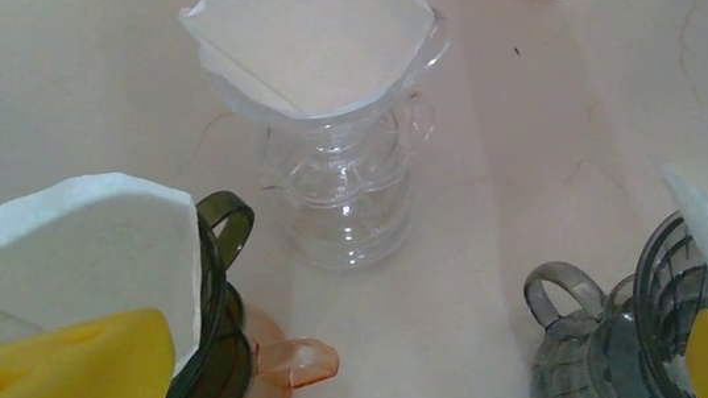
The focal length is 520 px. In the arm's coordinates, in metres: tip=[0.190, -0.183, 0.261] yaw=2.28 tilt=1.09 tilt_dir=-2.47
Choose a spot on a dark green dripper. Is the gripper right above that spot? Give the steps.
Dark green dripper: pixel (218, 316)
Where the gripper would land: below the picture
Error right in the picture: about -0.067 m
Error up in the picture: about 0.030 m
Picture right, in the arm's axes = (cos(yaw), sin(yaw)) = (cos(2.28), sin(2.28)) = (-0.651, 0.759)
Picture up, in the arm's axes = (-sin(yaw), cos(yaw)) = (-0.759, -0.651)
Move = error right * picture right + error up * picture up = -0.067 * (-0.651, 0.759) + 0.030 * (-0.759, -0.651) = (0.021, -0.070) m
Goal = tip + move = (0.190, -0.183) + (0.021, -0.070) = (0.211, -0.253) m
Distance to move = sqrt(0.021^2 + (-0.070)^2) = 0.073 m
Lined up (within 0.02 m)? 0.073 >= 0.02, so no
